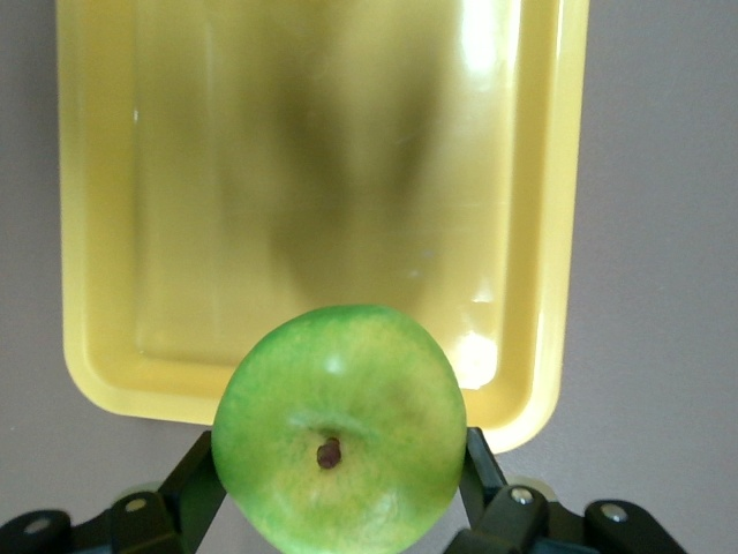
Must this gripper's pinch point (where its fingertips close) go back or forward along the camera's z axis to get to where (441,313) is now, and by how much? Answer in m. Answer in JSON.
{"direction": "forward", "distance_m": 0.072}

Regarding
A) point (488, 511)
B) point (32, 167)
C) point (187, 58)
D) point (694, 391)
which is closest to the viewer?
point (488, 511)

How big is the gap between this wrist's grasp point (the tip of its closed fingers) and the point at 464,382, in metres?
0.10

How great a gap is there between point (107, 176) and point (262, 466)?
200 mm

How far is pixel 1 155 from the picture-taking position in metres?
0.28

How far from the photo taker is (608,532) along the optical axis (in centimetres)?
9.2

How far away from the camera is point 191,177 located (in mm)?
251

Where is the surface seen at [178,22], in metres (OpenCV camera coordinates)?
(-0.108, -0.142, 0.246)

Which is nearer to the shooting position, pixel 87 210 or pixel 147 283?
pixel 87 210

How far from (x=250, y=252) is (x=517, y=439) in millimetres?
168

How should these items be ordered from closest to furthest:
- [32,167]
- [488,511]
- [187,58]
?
[488,511] → [187,58] → [32,167]

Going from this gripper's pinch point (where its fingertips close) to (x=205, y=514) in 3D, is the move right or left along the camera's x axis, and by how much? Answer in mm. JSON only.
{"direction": "left", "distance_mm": 39}

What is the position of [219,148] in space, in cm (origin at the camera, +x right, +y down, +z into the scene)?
(-8.5, -7.3, 24.7)

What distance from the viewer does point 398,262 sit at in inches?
9.35

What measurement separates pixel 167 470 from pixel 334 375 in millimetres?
216

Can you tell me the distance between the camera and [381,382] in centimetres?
11.6

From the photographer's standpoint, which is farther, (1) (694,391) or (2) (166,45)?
(2) (166,45)

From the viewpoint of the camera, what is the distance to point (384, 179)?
235mm

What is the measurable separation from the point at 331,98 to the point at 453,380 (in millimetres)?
170

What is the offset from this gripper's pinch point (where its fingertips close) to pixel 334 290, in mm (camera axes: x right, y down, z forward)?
(-9, -54, 80)

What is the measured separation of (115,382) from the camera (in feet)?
0.80

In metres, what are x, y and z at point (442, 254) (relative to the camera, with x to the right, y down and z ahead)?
(0.037, -0.013, 0.234)

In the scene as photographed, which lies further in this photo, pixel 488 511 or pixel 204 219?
pixel 204 219

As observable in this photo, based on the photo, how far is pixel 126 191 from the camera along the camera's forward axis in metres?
0.25

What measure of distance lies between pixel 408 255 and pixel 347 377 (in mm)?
128

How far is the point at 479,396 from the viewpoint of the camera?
232 mm

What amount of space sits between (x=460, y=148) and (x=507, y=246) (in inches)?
2.20
